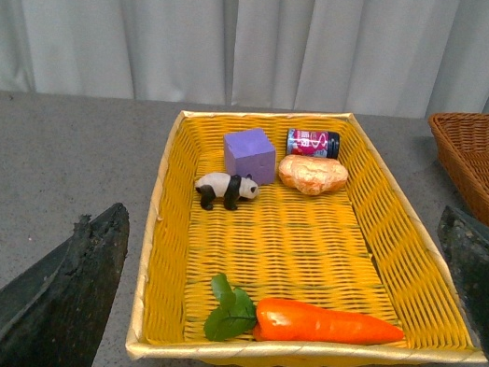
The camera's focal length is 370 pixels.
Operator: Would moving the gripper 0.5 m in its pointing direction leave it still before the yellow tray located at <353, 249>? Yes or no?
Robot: No.
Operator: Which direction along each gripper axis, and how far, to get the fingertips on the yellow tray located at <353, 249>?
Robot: Right: 12 cm / down: 25 cm / forward: 24 cm.
